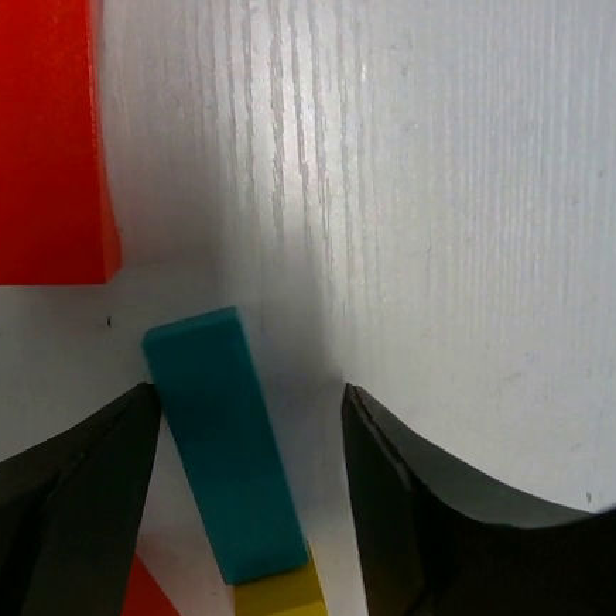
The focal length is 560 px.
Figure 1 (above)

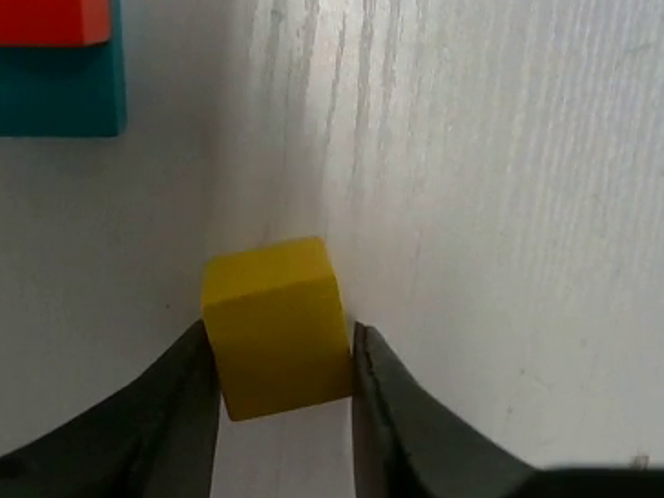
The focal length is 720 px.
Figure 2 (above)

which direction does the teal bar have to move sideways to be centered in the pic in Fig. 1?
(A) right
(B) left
A

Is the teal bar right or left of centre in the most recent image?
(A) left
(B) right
A

